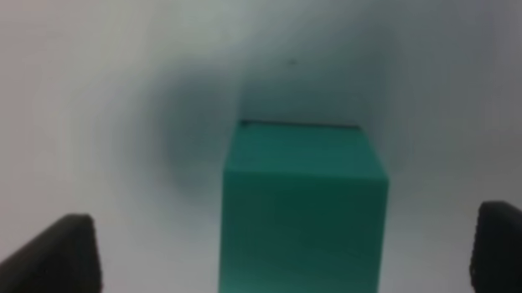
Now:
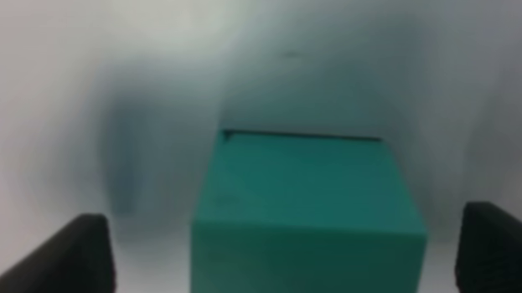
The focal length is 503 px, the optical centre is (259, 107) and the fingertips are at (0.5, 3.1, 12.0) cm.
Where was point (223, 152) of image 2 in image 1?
[241, 134]
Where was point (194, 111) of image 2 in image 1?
[220, 105]
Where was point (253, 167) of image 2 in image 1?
[263, 144]
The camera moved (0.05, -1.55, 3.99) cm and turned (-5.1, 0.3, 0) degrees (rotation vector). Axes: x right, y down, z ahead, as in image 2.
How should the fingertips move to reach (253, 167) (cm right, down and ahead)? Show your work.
Match in image 1: (263, 144)
Lens distortion: small
With the camera's turn undone = (263, 144) rotated by (5.1, -0.3, 0) degrees = (260, 99)
Shift in y = 99 − 167 = -68 px
Pixels from centre = 99 − 107 = -8 px
Depth = (focal length × move down − pixels from centre × move ahead) / shift = (503 × (-1.55) − (-8) × 3.99) / (-68) = (-779.65 − (-31.92)) / (-68) = -747.73 / (-68) = 11.0 cm
Right of the camera = (x − centre x) × depth / focal length = (253 − 259) × 11.0 / 503 = -0.1 cm
Down from the camera = (y − centre y) × depth / focal length = (167 − 107) × 11.0 / 503 = 1.3 cm
Offset = (right, down, depth) − fingertips = (-0.1, 1.3, 11.0) − (0.5, 3.1, 12.0) = (-0.6, -1.8, -1.0) cm
Would closing now pinch that exact spot? no
